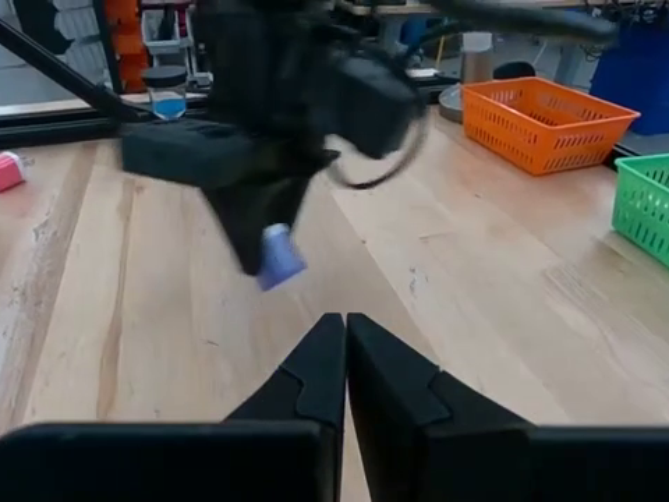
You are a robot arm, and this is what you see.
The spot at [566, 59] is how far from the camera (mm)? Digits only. 2785
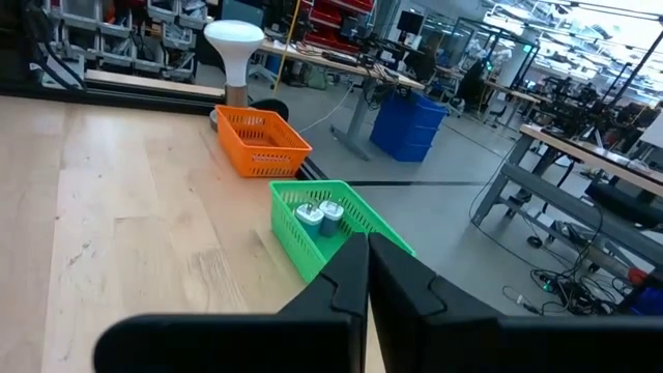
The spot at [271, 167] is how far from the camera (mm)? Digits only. 496
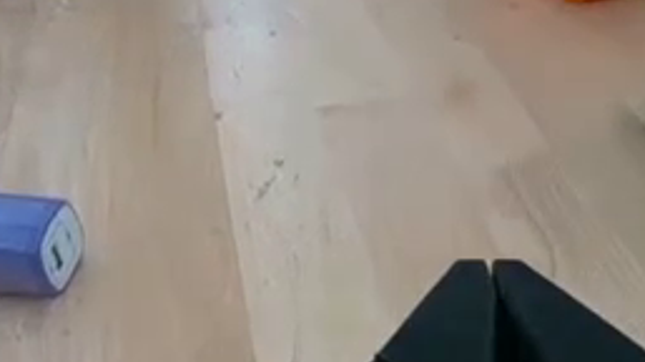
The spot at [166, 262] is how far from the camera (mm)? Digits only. 310
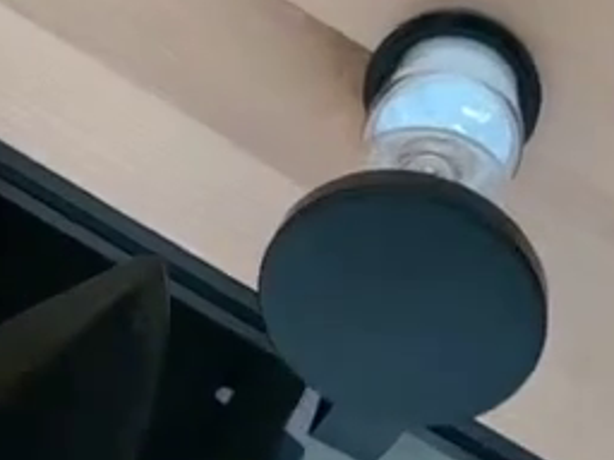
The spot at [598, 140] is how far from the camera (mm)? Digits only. 202
